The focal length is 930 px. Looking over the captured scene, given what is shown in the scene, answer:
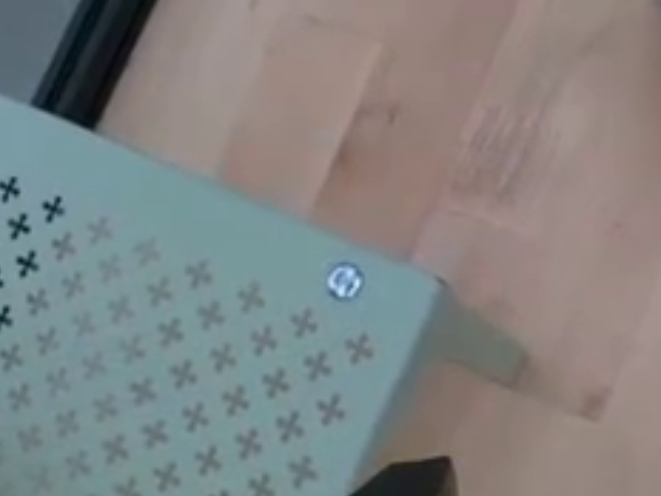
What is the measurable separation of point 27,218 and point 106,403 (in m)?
0.06

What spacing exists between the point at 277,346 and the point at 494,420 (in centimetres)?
13.8

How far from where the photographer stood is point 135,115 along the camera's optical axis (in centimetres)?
43.3

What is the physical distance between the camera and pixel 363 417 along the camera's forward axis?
21.8 cm

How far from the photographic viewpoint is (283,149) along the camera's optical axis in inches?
15.82

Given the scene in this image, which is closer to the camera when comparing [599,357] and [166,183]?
[166,183]

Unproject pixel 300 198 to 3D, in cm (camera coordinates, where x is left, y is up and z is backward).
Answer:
(1.1, 2.0, -39.3)

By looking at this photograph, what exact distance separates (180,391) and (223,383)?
12 millimetres

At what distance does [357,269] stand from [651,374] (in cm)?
15.1

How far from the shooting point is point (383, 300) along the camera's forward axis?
224mm

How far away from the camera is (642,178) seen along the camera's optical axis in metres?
0.34

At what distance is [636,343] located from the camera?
32.8cm

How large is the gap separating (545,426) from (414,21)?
0.585 ft

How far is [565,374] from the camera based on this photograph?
1.099ft

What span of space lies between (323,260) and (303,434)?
4.3 centimetres

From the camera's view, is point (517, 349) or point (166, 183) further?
point (517, 349)

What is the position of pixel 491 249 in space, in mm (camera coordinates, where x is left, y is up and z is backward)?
(-64, -1, -358)

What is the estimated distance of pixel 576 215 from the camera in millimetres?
349

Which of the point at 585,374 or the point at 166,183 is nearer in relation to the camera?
the point at 166,183

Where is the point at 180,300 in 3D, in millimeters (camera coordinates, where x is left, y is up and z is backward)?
(37, -14, -244)

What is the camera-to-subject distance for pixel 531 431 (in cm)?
33.4
